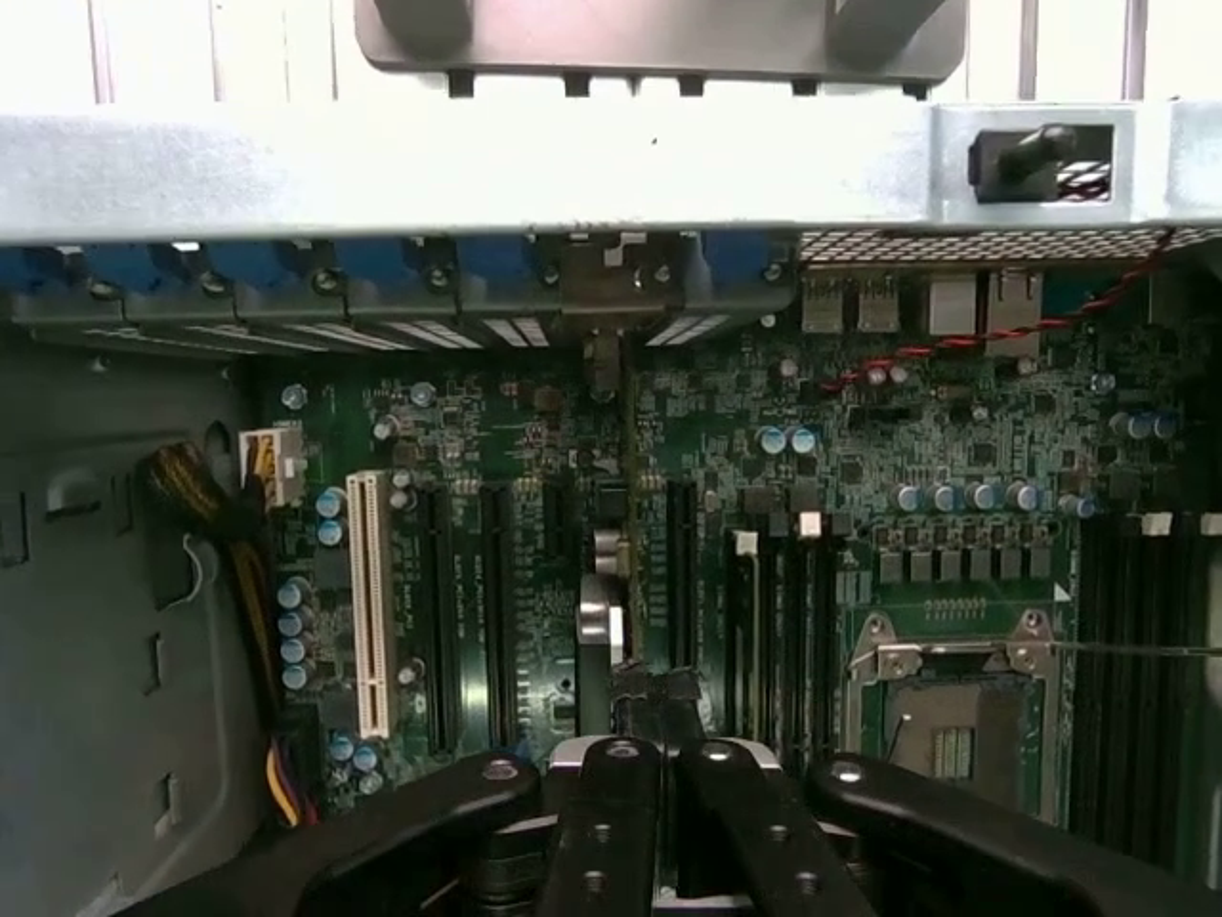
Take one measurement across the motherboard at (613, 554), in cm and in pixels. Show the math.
Actual size ~ 27.4 cm
Opposite edges: (280, 560), (1082, 547)
Apparent size = sqrt((1082 - 280)**2 + (560 - 547)**2) = 802 px
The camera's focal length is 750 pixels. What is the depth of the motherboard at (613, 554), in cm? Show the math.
Distance from the camera = focal length * actual size / apparent size = 750 * 27.4 / 802 = 25.6 cm
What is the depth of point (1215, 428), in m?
0.257
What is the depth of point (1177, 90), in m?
0.265
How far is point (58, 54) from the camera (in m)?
0.248
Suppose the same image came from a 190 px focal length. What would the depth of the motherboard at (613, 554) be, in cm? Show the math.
Distance from the camera = focal length * actual size / apparent size = 190 * 27.4 / 802 = 6.5 cm
